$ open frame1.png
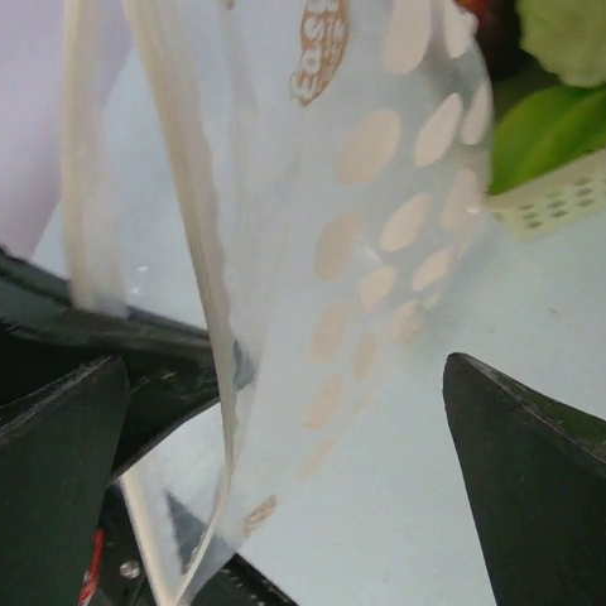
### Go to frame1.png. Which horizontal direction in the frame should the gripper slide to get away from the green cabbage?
Left.

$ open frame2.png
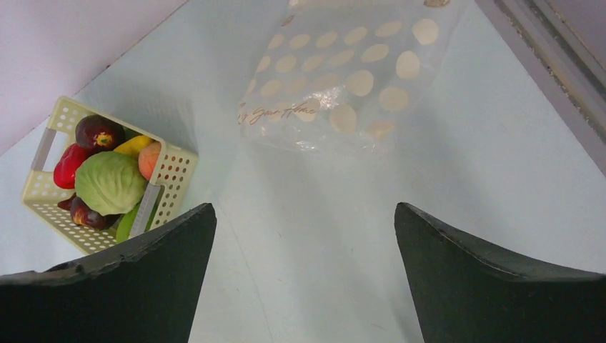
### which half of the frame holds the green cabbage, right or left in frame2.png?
Left.

